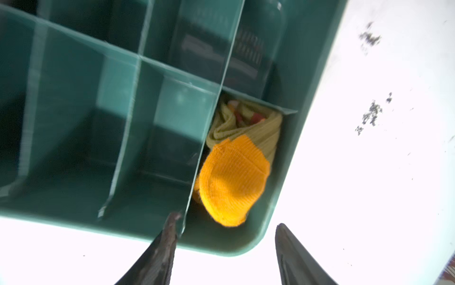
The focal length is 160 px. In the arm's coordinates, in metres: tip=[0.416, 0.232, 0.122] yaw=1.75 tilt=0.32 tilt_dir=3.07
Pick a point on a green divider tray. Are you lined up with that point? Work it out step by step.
Green divider tray: pixel (117, 73)
Going straight down, the gripper lands at: (222, 209)
Gap right in the image ~ -0.105 m
Gap up in the image ~ 0.103 m
Image right, in the arm's axes = (cos(yaw), sin(yaw)) = (cos(1.75), sin(1.75)) = (-0.178, 0.984)
Image up, in the arm's axes = (-sin(yaw), cos(yaw)) = (-0.984, -0.178)
Move = gap right * image right + gap up * image up = -0.105 * (-0.178, 0.984) + 0.103 * (-0.984, -0.178) = (-0.083, -0.122) m
Target = tip + move = (0.416, 0.232) + (-0.083, -0.122) = (0.333, 0.110) m
Distance to move = sqrt((-0.083)**2 + (-0.122)**2) = 0.148 m
Lined up (within 0.02 m)? 0.148 >= 0.02, so no
